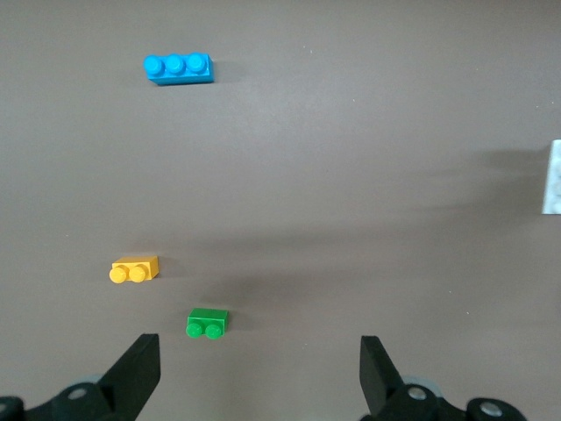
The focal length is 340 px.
I'm about to grab the green block at (208, 324). How wide is it? Round it. Say it as you would aloud.
Answer:
Seven centimetres
From where this photo was taken, how far away is the blue three-stud brick at (180, 67)? Round it. Say it as you would aloud.
Answer:
Fifty centimetres
What distance separates the blue three-stud brick at (180, 67) from the yellow block at (134, 271)? Round it. Say it as you would aloud.
Answer:
Thirty-three centimetres
